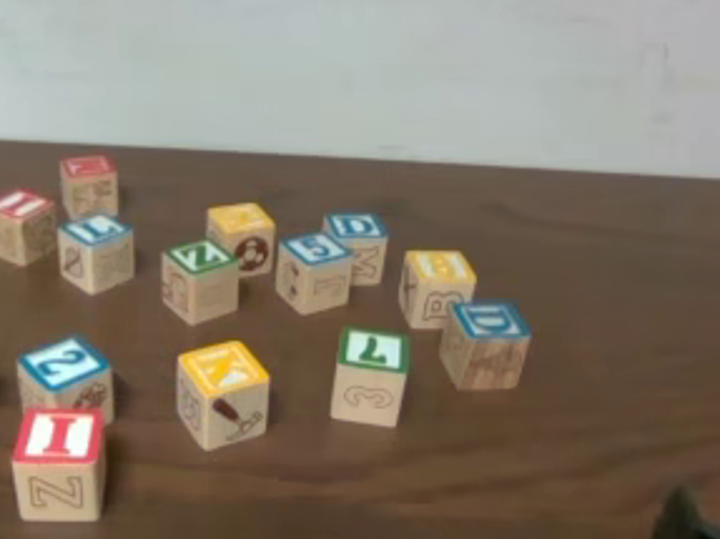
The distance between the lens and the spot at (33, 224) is 0.428 m.
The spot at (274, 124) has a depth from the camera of 0.605 m.
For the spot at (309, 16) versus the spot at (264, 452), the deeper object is the spot at (309, 16).
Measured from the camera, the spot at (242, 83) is 0.587 m away.
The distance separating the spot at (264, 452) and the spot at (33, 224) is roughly 0.195 m.
